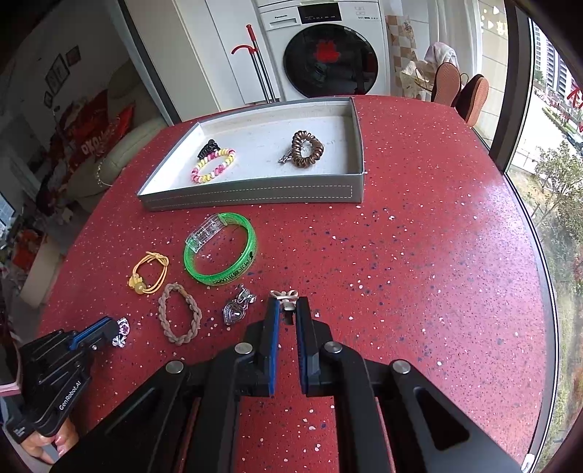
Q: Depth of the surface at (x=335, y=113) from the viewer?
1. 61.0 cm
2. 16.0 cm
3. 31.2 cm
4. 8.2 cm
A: 3. 31.2 cm
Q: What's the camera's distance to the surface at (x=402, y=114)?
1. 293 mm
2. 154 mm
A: 1. 293 mm
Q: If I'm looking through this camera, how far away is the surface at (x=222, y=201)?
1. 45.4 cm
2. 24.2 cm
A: 2. 24.2 cm
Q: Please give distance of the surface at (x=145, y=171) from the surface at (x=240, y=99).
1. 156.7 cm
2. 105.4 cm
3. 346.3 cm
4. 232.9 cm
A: 2. 105.4 cm
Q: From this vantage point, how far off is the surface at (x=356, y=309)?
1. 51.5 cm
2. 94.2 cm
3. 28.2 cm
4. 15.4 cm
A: 4. 15.4 cm
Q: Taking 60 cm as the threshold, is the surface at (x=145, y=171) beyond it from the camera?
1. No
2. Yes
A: 1. No
